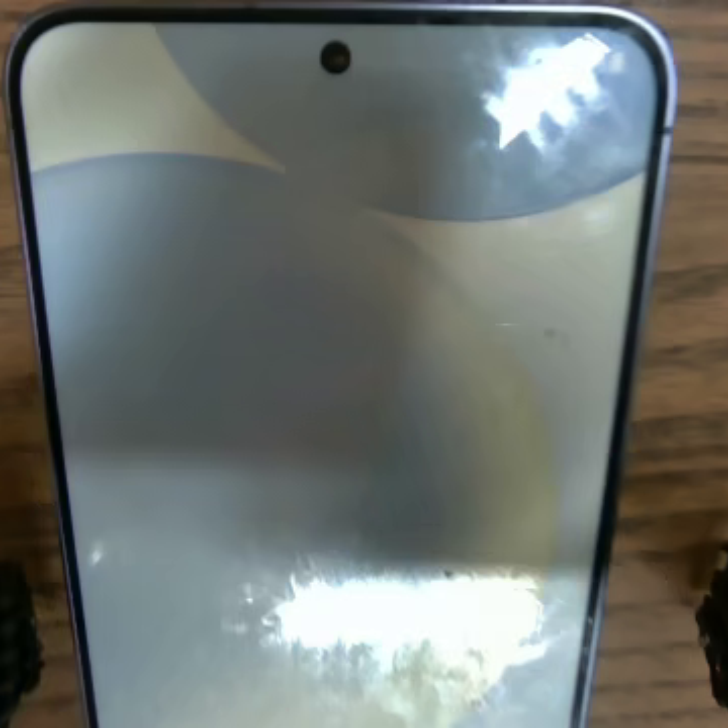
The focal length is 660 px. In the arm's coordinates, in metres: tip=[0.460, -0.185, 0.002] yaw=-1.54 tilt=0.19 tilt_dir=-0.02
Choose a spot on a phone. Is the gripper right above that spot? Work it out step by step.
Phone: pixel (338, 185)
Spot straight below the gripper: (345, 594)
Offset right in the picture ~ -0.001 m
Offset up in the picture ~ 0.058 m
Picture right, in the arm's axes = (cos(yaw), sin(yaw)) = (cos(-1.54), sin(-1.54)) = (0.031, -1.000)
Picture up, in the arm's axes = (-sin(yaw), cos(yaw)) = (1.000, 0.031)
Move = offset right * picture right + offset up * picture up = -0.001 * (0.031, -1.000) + 0.058 * (1.000, 0.031) = (0.058, 0.003) m
Target = tip + move = (0.460, -0.185) + (0.058, 0.003) = (0.518, -0.182) m
Distance to move = sqrt(0.058**2 + 0.003**2) = 0.058 m
Lined up (within 0.02 m)? 0.058 >= 0.02, so no
